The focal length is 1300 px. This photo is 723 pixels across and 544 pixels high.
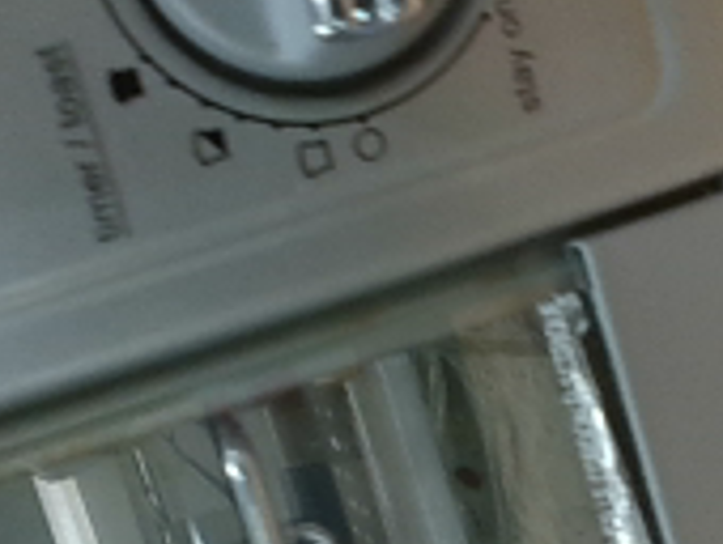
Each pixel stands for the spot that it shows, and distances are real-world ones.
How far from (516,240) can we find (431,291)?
0.01m

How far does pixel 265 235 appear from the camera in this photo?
13.3 cm

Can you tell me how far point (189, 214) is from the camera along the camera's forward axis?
132 millimetres

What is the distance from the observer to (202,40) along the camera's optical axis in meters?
0.13

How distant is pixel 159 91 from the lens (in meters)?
0.13

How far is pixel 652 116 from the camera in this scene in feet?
0.46

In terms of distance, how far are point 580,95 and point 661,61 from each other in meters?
0.01

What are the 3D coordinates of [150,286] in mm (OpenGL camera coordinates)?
(-21, -2, -131)

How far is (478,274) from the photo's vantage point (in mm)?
141

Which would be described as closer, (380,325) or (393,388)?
(380,325)

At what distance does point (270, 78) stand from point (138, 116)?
0.01m

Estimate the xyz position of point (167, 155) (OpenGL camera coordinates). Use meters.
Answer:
(-0.019, 0.012, -0.131)

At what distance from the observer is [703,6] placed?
0.469 feet

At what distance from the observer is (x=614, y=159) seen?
0.14 meters

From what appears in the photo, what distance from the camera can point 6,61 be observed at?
129 mm

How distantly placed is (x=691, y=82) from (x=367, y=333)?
0.04 m

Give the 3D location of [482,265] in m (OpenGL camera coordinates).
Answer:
(0.013, 0.001, -0.141)

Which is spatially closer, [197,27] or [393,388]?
[197,27]

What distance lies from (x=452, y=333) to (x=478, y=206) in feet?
0.05

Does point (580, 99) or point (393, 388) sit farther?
point (393, 388)

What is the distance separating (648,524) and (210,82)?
6.8 centimetres
